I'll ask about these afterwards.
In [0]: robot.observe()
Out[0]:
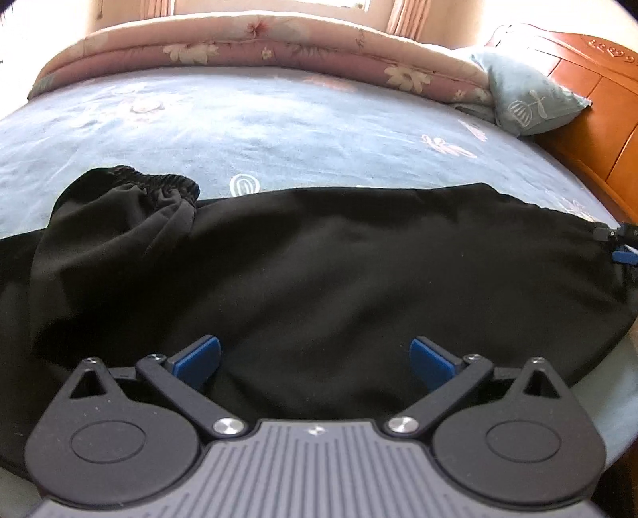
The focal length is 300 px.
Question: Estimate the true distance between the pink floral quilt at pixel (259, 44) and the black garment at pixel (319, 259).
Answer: approx. 0.938 meters

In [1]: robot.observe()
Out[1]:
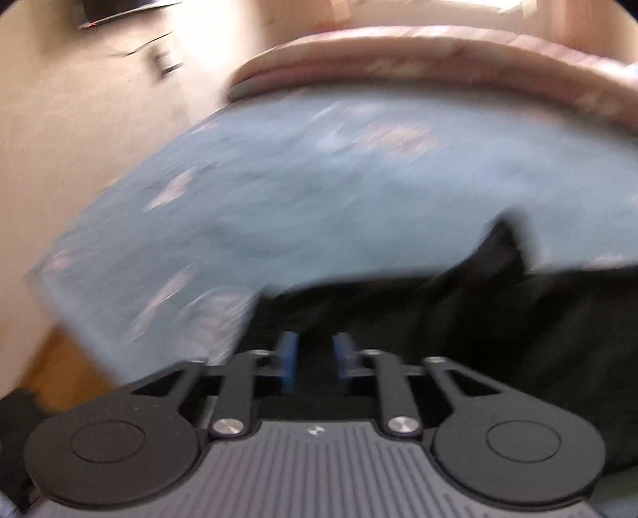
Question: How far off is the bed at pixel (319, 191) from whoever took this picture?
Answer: approx. 0.436 meters

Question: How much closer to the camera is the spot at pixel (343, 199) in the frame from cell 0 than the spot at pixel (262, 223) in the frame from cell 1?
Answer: 0.181 meters

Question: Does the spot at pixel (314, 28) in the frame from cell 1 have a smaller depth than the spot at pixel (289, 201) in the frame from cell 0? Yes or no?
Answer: no

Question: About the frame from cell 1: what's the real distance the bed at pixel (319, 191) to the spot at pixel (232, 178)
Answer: approx. 0.190 meters

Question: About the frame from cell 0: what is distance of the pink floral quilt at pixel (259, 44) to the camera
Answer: approx. 0.737 meters

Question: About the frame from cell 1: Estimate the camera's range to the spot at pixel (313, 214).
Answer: approx. 0.400 meters

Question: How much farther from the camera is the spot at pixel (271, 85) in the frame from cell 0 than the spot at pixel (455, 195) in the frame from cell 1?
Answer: 0.164 meters

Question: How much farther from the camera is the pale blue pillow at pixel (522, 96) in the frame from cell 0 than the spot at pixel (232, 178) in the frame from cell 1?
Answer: 0.141 meters

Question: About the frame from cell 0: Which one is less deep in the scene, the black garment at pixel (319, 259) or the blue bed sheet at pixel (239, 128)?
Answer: the black garment

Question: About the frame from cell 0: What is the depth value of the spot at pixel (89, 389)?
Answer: approx. 0.072 meters

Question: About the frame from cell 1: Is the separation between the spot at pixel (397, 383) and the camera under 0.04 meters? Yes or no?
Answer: no

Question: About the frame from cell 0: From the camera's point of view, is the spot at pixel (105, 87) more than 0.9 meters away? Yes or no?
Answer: no

